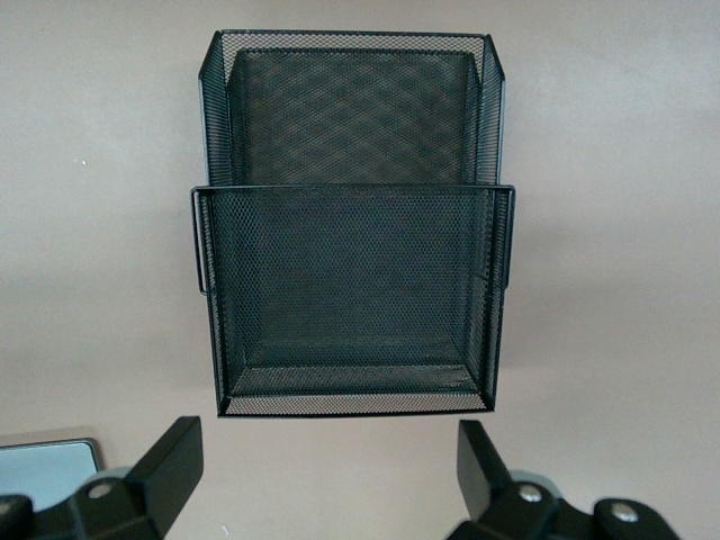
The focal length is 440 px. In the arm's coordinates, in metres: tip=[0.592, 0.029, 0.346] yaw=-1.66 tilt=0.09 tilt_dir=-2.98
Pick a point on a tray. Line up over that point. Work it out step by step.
Tray: pixel (350, 388)
Spot straight below the gripper: (343, 264)
Error right in the image ≈ 0.005 m
Error up in the image ≈ -0.098 m
Image right, in the arm's axes = (cos(yaw), sin(yaw)) = (cos(-1.66), sin(-1.66)) = (-0.089, -0.996)
Image up, in the arm's axes = (-sin(yaw), cos(yaw)) = (0.996, -0.089)
Move = error right · image right + error up · image up = 0.005 · (-0.089, -0.996) + (-0.098) · (0.996, -0.089) = (-0.098, 0.004) m
New position = tip + move = (0.592, 0.029) + (-0.098, 0.004) = (0.494, 0.033) m
Distance to move = √((-0.098)² + 0.004²) = 0.098 m
Already lined up (within 0.02 m)? 0.098 ≥ 0.02, so no
